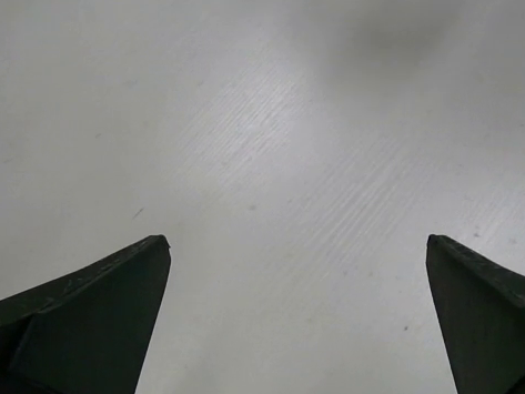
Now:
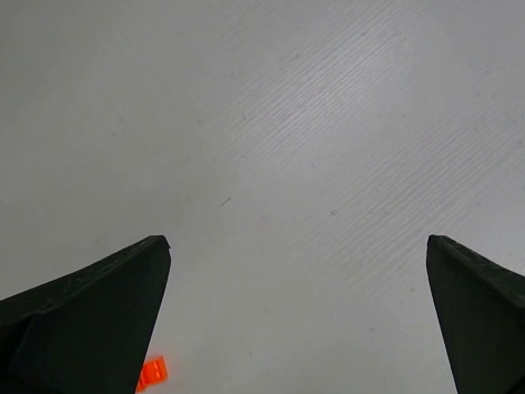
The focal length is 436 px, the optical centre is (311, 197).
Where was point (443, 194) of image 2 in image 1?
[361, 172]
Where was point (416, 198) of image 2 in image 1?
[335, 179]
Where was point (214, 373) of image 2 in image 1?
out of view
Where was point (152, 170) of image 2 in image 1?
[52, 192]
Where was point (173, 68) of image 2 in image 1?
[61, 82]
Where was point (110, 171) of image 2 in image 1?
[4, 200]
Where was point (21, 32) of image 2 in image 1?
out of view
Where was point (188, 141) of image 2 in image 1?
[87, 156]
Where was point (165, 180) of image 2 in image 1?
[68, 200]
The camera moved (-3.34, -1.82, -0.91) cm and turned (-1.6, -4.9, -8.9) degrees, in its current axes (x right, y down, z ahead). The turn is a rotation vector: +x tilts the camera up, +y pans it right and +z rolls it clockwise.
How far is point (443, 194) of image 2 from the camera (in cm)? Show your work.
Match in image 1: (361, 172)
Lens distortion: small
With the camera's turn undone = (361, 172) rotated by (1.6, 4.9, 8.9) degrees = (404, 170)
Shift in x = 404 - 443 = -39 px
Pixels from centre = 404 - 311 = 93 px
Depth = (focal length × move right - pixels from centre × move ahead) / shift = (436 × (-3.34) - 93 × (-0.91)) / (-39) = (-1456.24 - (-84.63)) / (-39) = -1371.61 / (-39) = 35.2 cm
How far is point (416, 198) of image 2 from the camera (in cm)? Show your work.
Match in image 1: (335, 179)
Lens distortion: small
With the camera's turn undone = (335, 179) rotated by (1.6, 4.9, 8.9) degrees = (376, 174)
Shift in x = 376 - 416 = -40 px
Pixels from centre = 376 - 311 = 65 px
Depth = (focal length × move right - pixels from centre × move ahead) / shift = (436 × (-3.34) - 65 × (-0.91)) / (-40) = (-1456.24 - (-59.15)) / (-40) = -1397.09 / (-40) = 34.9 cm
